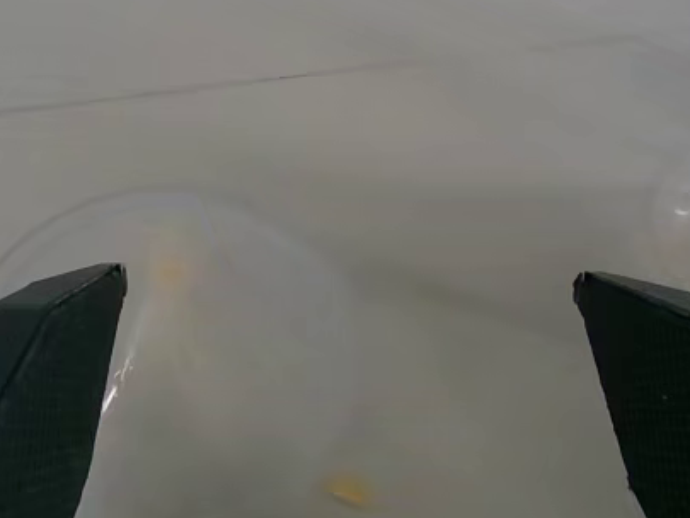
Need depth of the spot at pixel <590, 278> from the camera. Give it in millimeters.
101 millimeters
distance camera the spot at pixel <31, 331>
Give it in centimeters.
6.8 centimeters
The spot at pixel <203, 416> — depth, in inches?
5.8 inches
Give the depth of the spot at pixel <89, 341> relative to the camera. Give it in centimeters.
8.4 centimeters
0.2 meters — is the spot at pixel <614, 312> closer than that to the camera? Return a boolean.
true
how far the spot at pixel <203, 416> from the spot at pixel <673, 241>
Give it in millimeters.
157 millimeters
